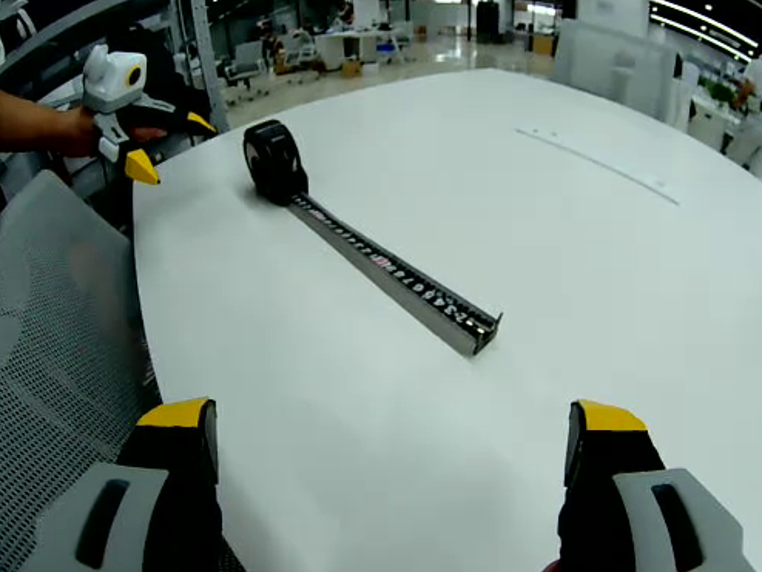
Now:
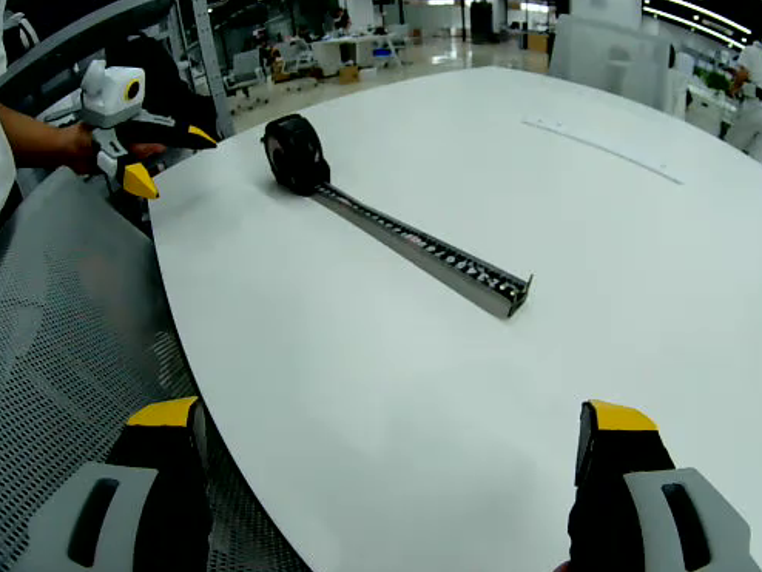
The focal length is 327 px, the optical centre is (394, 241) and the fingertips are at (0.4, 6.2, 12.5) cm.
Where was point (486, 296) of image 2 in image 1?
[452, 331]
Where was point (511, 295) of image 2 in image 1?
[478, 332]
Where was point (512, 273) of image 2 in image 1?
[481, 308]
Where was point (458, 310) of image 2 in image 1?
[423, 344]
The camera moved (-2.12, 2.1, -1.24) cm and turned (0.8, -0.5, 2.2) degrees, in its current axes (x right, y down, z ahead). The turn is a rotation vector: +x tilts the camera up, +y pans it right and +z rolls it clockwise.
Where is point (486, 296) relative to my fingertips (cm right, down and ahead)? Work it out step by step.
Same point in image 1: (452, 331)
Lens distortion: small
Without the rotation = (452, 331) rotated by (-0.8, 0.5, -2.2) degrees = (459, 334)
Disparity in y = 334 - 296 = 38 px
Pixels from centre = 334 - 241 = 93 px
Depth = (focal length · move down - pixels from centre · move ahead) / disparity = (327 · 2.1 - 93 · (-1.24)) / 38 = (686.7 - (-115.32)) / 38 = 802.02 / 38 = 21.1 cm
Right of the camera ≈ 6.2 cm
Down from the camera ≈ 3.7 cm
Offset = (right, down, depth) - fingertips = (6.2, 3.7, 21.1) - (0.4, 6.2, 12.5) = (5.8, -2.5, 8.6) cm
Between the fingers? no
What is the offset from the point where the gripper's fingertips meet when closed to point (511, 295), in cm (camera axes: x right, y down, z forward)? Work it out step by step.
Same point in image 1: (478, 332)
Lens distortion: small
Without the rotation = (478, 332) rotated by (-0.8, 0.5, -2.2) degrees = (485, 334)
Disparity in y = 334 - 295 = 39 px
Pixels from centre = 334 - 241 = 93 px
Depth = (focal length · move down - pixels from centre · move ahead) / disparity = (327 · 2.1 - 93 · (-1.24)) / 39 = (686.7 - (-115.32)) / 39 = 802.02 / 39 = 20.6 cm
Right of the camera ≈ 7.8 cm
Down from the camera ≈ 3.6 cm
Offset = (right, down, depth) - fingertips = (7.8, 3.6, 20.6) - (0.4, 6.2, 12.5) = (7.4, -2.6, 8.1) cm
Between the fingers? no
